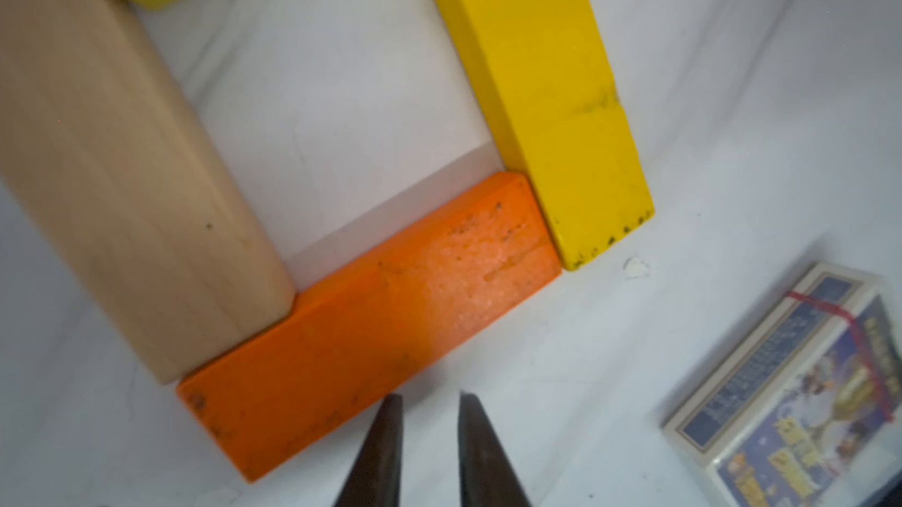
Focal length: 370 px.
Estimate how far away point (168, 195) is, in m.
0.068
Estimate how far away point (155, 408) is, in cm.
8.8
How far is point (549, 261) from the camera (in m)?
0.095
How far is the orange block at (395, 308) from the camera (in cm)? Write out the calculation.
True span ≈ 8.8 cm
Opposite edges: (211, 433), (540, 211)
Apparent span = √((540 − 211)² + (433 − 211)²) = 397 px
Distance = focal length × true span / apparent span = 370 × 8.8 / 397 = 8.2 cm
